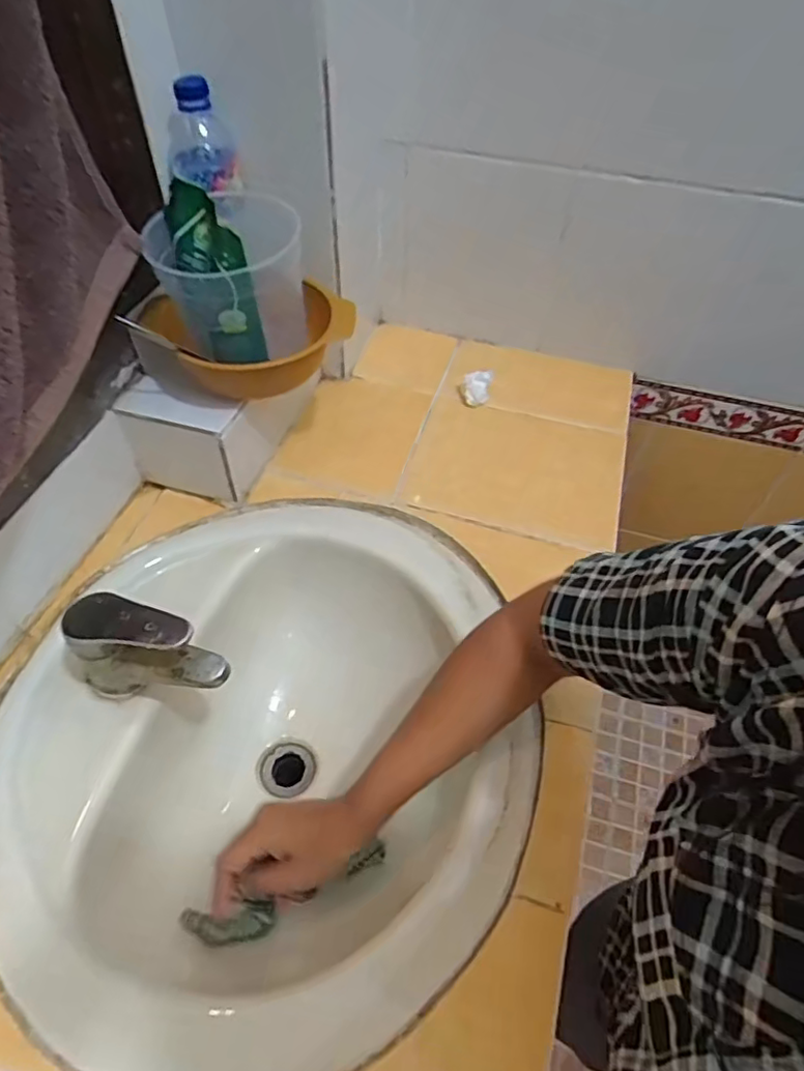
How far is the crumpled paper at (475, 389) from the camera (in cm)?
79.6
